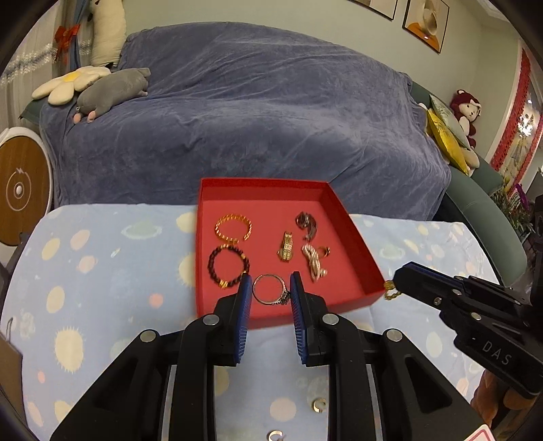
**Question:** Where in the image can you see the red tray?
**Answer:** <345, 226>

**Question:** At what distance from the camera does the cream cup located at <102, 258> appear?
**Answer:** I can't answer that: there isn't a cream cup in the photo.

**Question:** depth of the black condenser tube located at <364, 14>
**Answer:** I can't tell, because I don't see any black condenser tube.

**Question:** Find the depth of the point at <168, 219>.
**Answer:** Estimated at 322 mm.

